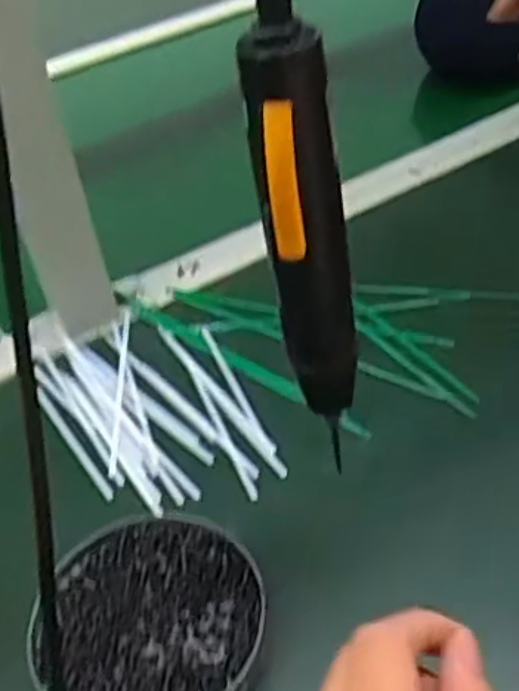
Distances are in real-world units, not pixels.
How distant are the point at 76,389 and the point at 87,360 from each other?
0.087ft

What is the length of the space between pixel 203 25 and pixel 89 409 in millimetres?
575

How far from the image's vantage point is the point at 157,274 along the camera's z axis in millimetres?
645

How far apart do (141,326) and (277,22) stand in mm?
343

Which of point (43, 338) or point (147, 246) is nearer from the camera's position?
point (43, 338)

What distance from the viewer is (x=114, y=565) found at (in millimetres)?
444

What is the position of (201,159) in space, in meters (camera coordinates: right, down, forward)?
(-0.055, -0.176, 0.779)

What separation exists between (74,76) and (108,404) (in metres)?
0.59

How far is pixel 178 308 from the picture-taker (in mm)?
605

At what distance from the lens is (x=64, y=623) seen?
16.82 inches

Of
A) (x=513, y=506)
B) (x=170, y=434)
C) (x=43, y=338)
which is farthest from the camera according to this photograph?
(x=43, y=338)

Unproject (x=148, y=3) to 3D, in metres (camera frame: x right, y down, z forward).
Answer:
(-0.155, -0.475, 1.137)

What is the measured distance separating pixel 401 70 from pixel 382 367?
0.42m

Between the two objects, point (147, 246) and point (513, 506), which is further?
point (147, 246)

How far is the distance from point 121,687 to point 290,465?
155 mm

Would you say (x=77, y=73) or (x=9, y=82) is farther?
(x=77, y=73)

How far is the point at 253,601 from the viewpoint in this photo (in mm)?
420

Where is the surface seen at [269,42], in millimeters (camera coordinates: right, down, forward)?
(3, -104, 281)

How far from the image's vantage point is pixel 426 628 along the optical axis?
311mm

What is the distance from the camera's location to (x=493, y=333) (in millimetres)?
562

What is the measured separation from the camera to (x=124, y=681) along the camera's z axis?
396mm

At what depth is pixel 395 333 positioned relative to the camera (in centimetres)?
56.5

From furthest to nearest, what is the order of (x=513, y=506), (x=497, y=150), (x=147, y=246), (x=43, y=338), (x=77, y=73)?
1. (x=77, y=73)
2. (x=147, y=246)
3. (x=497, y=150)
4. (x=43, y=338)
5. (x=513, y=506)
